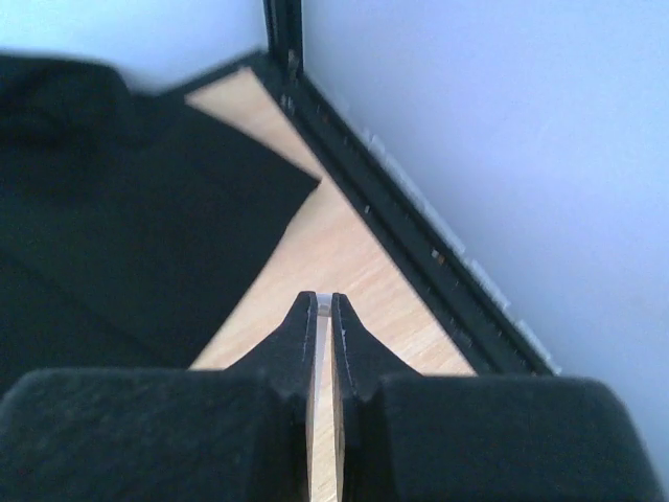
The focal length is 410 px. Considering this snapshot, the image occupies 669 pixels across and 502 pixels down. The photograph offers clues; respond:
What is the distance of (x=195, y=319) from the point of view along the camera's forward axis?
310 mm

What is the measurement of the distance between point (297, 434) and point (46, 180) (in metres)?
0.32

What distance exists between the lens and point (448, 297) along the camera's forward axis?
348 mm

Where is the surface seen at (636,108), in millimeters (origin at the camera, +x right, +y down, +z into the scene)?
(133, -64, 180)

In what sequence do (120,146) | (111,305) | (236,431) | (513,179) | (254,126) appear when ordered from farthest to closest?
(254,126)
(120,146)
(111,305)
(513,179)
(236,431)

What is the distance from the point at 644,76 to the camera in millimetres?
170

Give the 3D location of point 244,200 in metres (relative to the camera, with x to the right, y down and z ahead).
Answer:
(-0.076, -0.044, 0.337)

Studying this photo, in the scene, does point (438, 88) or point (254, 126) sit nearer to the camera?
point (438, 88)

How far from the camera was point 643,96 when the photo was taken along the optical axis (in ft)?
0.57

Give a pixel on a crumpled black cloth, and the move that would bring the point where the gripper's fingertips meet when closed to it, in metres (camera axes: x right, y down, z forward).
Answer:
[105, 210], offset (-0.162, -0.049, 0.145)

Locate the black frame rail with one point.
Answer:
[408,242]

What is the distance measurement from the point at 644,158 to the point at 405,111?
18.9cm

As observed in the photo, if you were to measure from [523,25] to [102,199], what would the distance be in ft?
0.95

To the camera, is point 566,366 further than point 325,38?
No

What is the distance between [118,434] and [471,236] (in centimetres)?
35.0

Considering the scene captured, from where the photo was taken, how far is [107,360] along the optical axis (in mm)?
288

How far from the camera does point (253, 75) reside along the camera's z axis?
419mm

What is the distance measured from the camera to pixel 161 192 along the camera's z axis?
31.4cm

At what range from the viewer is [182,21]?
37.8cm
